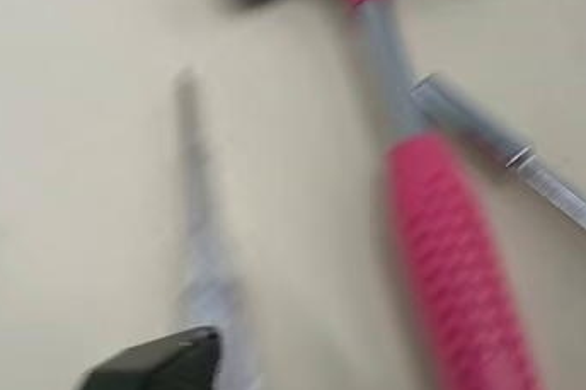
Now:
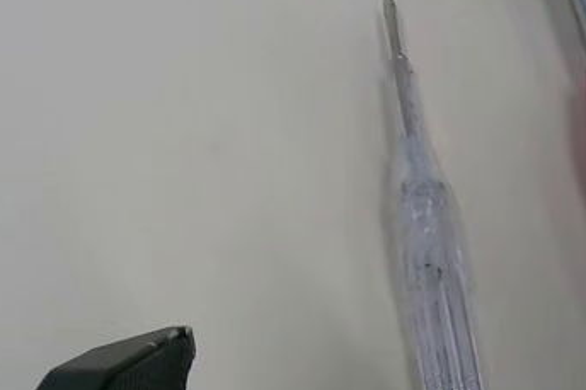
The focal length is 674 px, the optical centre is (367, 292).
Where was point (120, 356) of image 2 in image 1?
on the gripper
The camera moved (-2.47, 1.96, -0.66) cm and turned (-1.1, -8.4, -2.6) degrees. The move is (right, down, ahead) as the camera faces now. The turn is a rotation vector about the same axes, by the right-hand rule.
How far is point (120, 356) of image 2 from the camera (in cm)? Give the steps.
Same point in image 1: it moves with the camera, so can't triangulate
Depth by eye ≈ 8.0 cm
